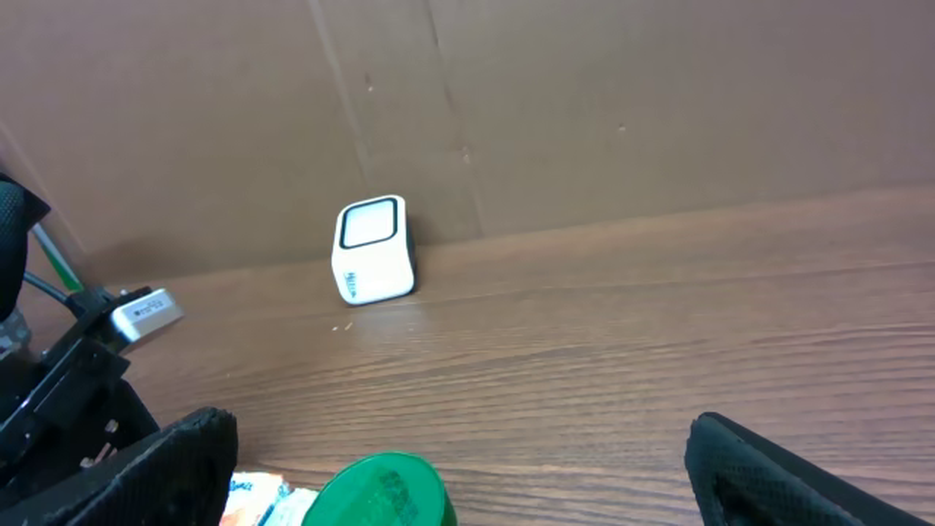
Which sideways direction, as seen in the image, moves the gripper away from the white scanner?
right

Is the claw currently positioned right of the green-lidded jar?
yes

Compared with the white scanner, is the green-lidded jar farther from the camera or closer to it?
closer

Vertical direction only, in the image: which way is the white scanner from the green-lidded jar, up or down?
up

